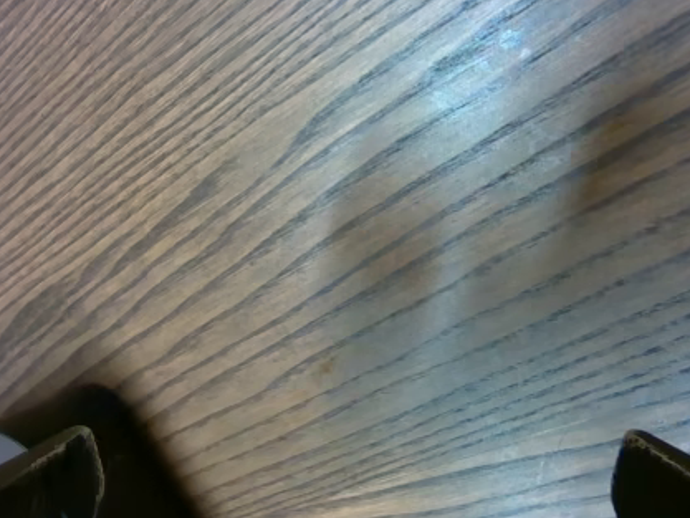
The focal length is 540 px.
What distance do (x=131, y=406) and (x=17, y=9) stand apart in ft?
0.49

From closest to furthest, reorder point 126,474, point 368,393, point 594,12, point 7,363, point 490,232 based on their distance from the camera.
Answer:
point 594,12 → point 490,232 → point 368,393 → point 126,474 → point 7,363

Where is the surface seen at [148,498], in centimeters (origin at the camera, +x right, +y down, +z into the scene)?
(-7.6, 9.3, 20.7)

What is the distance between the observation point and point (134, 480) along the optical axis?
0.672ft

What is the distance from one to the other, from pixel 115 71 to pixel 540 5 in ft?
0.43

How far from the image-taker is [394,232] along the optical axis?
0.16m

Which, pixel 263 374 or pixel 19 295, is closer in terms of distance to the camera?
pixel 263 374

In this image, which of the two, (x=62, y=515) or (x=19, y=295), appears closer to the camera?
(x=62, y=515)

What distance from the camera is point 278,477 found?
7.89 inches

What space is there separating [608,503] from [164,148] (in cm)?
17.8

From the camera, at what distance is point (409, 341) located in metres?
0.17

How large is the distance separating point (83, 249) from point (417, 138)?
13.2cm

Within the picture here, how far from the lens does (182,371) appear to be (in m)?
0.20

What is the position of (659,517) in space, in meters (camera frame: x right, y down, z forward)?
(0.048, 0.040, 0.081)

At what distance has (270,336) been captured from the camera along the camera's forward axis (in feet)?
0.60

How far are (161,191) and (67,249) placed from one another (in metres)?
0.05

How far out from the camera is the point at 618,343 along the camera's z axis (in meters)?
0.14

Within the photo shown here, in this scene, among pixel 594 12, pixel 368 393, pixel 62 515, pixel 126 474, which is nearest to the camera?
pixel 62 515

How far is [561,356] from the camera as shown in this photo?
0.15 m

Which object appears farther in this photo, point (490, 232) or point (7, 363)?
point (7, 363)

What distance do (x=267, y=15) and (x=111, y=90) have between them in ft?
0.20

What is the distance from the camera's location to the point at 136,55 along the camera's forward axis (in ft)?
0.56

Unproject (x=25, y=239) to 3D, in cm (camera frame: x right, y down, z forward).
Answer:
(-12.4, -0.8, 21.0)
